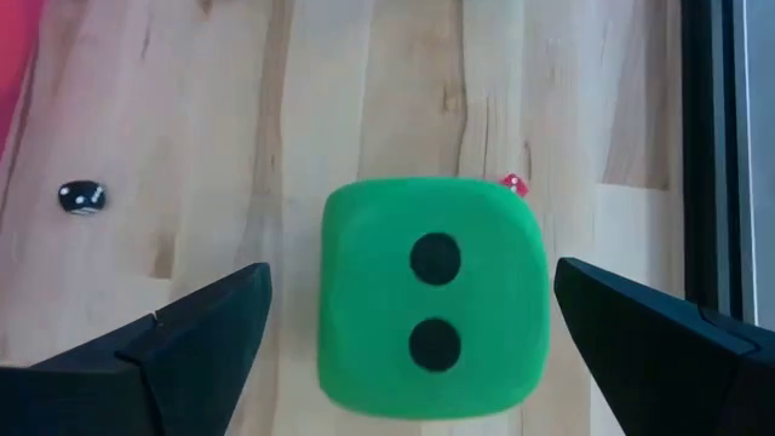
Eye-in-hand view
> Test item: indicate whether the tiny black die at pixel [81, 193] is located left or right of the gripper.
left
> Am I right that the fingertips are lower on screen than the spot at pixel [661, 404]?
no
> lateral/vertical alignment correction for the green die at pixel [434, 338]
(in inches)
right 0.2, down 1.0
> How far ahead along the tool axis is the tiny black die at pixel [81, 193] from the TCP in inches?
3.3
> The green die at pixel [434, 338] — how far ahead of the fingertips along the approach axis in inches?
0.3
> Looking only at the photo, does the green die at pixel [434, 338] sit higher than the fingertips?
no
